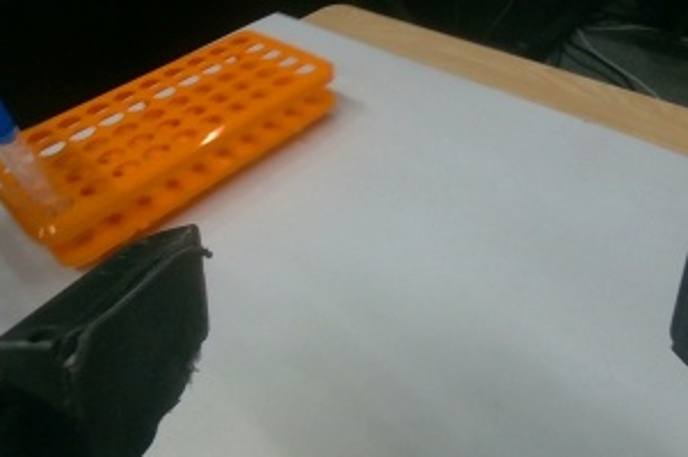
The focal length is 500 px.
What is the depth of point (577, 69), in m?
1.64
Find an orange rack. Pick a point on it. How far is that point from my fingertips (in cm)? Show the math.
Where the fingertips would meet: pixel (426, 247), depth ≈ 11.2 cm
Orange rack: pixel (140, 147), depth ≈ 34.0 cm
Forward = object depth - fingertip depth = 34.0 - 11.2 = 22.8 cm
Right of the fingertips ≈ -17.9 cm
Down from the fingertips ≈ -5.5 cm
Distance = √(forward² + right² + down²) = √(22.8² + (-17.9)² + (-5.5)²) = 29.5 cm
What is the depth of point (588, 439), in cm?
22.7
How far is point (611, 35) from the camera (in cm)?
177.7
